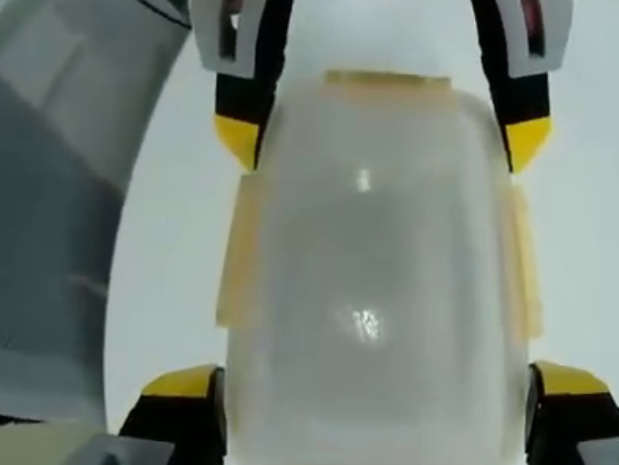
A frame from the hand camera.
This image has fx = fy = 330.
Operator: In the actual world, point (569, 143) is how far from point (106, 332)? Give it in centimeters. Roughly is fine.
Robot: 38 centimeters
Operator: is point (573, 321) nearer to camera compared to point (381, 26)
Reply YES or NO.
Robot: YES
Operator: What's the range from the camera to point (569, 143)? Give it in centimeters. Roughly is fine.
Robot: 20 centimeters
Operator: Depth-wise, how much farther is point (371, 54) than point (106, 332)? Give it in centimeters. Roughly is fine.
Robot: 6 centimeters
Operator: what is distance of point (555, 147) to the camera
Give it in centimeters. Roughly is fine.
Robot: 20 centimeters
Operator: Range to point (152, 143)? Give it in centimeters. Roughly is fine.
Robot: 25 centimeters
